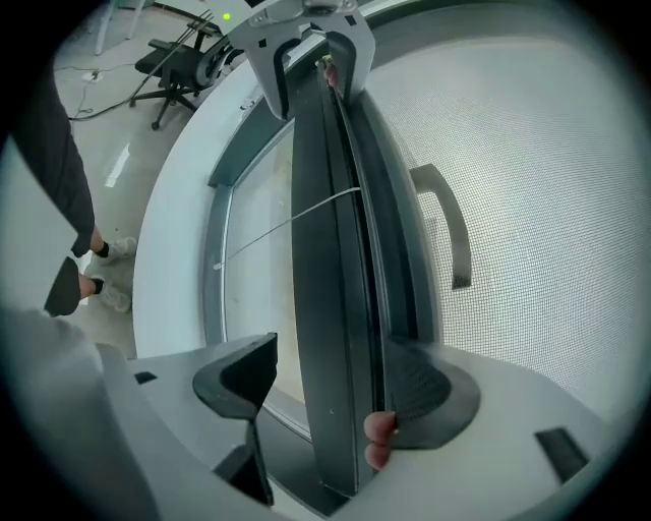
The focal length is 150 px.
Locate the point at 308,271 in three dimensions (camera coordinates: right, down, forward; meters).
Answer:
(-0.017, 0.009, 0.131)

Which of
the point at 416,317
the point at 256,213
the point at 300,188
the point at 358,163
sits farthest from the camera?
the point at 256,213

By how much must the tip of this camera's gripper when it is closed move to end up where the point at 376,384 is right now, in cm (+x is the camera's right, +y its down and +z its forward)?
(4.3, 3.8, -1.3)

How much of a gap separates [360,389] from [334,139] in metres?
0.223

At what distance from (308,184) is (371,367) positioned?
16.7cm

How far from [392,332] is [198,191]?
876 millimetres

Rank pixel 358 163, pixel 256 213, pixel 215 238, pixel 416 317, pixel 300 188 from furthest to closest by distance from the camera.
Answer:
pixel 215 238, pixel 256 213, pixel 300 188, pixel 358 163, pixel 416 317

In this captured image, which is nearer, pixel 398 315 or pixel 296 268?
pixel 398 315

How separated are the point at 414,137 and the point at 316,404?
297mm

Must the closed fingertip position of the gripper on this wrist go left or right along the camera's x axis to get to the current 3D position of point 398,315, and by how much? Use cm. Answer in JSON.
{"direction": "right", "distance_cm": 5.3}

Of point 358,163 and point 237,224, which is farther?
point 237,224

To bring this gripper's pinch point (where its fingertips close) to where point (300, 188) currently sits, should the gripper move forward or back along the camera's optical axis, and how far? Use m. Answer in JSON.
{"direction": "forward", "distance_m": 0.040}

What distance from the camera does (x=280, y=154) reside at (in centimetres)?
43.2

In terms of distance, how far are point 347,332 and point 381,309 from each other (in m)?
0.032

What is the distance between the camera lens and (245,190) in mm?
552

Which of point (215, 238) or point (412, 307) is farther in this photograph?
point (215, 238)

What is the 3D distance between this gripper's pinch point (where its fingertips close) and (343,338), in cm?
2.0

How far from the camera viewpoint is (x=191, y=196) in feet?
1.750

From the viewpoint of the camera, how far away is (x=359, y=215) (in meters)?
0.113

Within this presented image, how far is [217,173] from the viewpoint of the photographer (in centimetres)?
53.0

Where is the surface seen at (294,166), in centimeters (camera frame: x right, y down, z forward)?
(-3.8, -10.8, 15.6)

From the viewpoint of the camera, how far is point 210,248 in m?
0.560

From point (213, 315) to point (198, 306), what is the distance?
0.254ft

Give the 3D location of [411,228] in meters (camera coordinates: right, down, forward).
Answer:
(0.056, -0.022, 0.095)

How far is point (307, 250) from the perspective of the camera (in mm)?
134

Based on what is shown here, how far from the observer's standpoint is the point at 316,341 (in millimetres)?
121

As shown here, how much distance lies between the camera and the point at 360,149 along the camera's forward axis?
0.116 m
